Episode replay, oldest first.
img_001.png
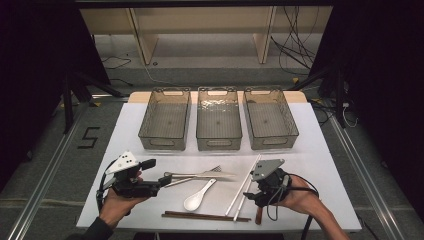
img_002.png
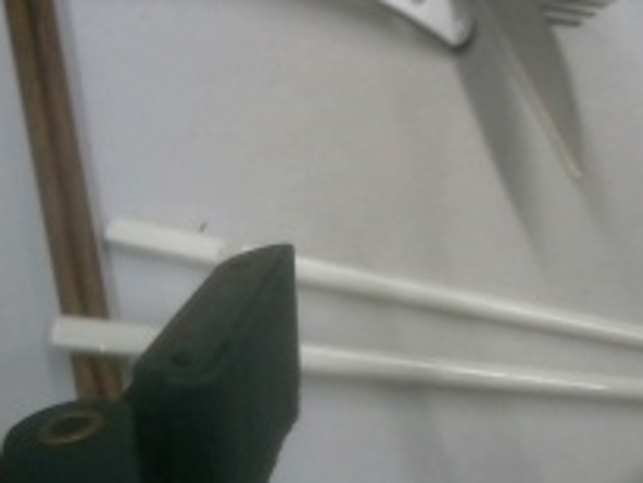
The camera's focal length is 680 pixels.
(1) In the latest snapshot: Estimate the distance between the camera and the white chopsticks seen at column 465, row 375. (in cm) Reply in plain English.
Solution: The camera is 17.5 cm from the white chopsticks seen at column 465, row 375.
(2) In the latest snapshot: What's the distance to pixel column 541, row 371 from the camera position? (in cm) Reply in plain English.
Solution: It's about 17.5 cm away.
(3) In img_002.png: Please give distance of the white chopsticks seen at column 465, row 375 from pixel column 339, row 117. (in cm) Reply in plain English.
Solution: Roughly 8.2 cm.
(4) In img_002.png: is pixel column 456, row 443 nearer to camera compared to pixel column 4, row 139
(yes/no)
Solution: Yes.
